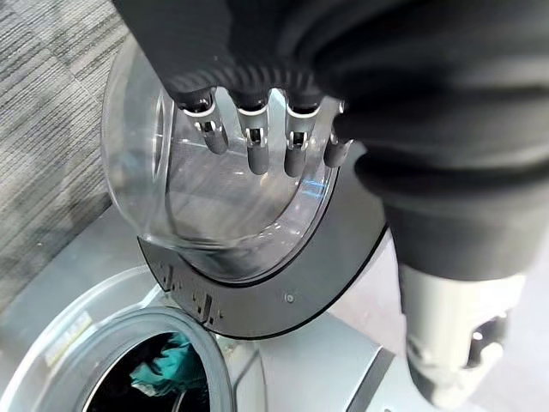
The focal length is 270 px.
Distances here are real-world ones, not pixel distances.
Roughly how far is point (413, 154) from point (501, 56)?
0.061 feet

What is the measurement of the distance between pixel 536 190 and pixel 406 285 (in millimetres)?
34

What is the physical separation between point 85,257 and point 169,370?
25.6 centimetres

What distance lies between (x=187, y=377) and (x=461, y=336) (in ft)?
1.715

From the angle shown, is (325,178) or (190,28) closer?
(190,28)

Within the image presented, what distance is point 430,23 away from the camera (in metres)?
0.042

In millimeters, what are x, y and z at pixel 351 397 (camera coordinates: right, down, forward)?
(71, 175, 268)

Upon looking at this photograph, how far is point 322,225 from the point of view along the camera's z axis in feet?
0.744

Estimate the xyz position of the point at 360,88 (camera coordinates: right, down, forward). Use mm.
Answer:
(17, -29, 57)

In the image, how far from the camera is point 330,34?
0.054 metres

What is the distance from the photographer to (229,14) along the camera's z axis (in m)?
0.059

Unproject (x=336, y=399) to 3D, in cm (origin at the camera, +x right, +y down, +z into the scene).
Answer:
(5.7, 17.9, 27.0)

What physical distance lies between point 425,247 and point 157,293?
436 millimetres

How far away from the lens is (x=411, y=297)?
69 mm

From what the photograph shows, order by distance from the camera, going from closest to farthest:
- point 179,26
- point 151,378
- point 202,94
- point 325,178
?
point 179,26 → point 202,94 → point 325,178 → point 151,378

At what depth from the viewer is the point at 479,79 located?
0.042 metres

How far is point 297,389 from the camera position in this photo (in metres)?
0.286

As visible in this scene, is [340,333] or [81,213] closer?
[340,333]

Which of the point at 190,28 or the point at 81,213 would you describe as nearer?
the point at 190,28

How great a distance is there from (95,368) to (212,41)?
1.732 ft

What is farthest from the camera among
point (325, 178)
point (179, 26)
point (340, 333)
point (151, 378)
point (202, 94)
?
point (151, 378)

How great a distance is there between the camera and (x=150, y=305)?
0.416m

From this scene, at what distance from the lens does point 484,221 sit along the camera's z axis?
50mm
